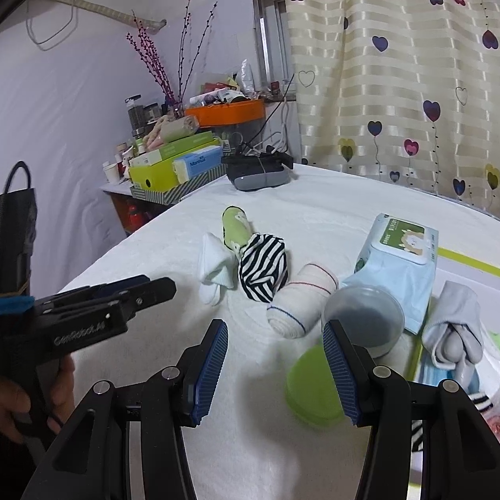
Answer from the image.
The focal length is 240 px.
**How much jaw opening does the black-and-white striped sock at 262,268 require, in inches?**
Around 2.3in, I'd say.

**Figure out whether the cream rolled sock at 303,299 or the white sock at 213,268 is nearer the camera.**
It's the cream rolled sock.

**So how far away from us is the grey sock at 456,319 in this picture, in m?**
0.143m from the camera.

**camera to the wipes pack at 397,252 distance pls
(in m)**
I'd say 0.218m.

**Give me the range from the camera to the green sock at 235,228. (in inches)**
About 12.5in from the camera.

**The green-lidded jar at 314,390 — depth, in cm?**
14.0cm or so.

